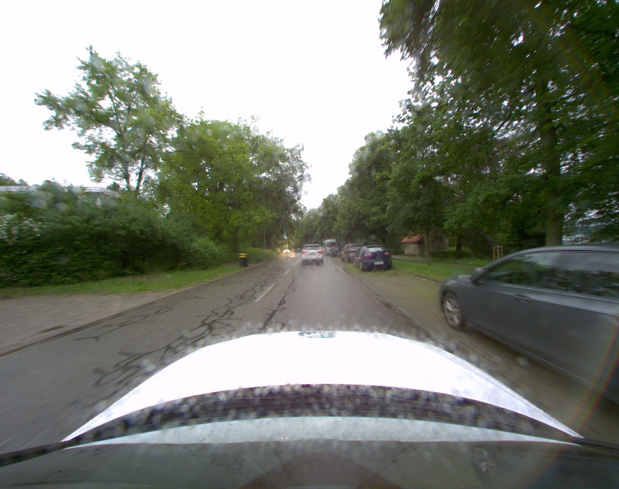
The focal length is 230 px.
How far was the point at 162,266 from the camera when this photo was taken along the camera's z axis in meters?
13.0

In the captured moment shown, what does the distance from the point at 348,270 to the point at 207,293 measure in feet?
25.7

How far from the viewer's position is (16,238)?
25.9ft

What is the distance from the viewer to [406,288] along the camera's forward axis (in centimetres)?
755

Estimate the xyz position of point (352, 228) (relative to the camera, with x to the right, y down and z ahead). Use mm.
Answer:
(4727, -1819, 28445)

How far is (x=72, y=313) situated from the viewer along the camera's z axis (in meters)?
5.82

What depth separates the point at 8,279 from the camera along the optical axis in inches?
327

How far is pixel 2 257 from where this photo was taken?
7.99 m

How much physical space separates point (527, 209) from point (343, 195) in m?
23.4

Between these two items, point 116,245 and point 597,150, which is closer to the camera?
point 597,150

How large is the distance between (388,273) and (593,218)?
11.8 meters

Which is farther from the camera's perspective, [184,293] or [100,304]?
[184,293]

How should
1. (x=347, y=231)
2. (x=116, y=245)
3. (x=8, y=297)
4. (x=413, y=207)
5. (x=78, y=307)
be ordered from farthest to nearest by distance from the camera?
(x=347, y=231)
(x=413, y=207)
(x=116, y=245)
(x=8, y=297)
(x=78, y=307)

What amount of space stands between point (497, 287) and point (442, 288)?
147 cm

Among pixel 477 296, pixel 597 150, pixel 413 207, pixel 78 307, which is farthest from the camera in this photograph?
pixel 413 207

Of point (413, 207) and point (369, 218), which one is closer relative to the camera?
point (413, 207)

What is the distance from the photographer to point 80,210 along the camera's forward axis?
9.06 m

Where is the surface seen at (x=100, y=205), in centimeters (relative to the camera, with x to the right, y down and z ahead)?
(-915, -158, 994)

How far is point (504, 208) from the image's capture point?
14.6 metres

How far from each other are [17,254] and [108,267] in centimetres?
256

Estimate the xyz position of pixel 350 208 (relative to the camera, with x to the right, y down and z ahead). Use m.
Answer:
(4.45, -4.20, 28.27)

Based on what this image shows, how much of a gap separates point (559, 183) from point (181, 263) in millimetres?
21114

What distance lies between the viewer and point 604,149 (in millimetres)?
4716
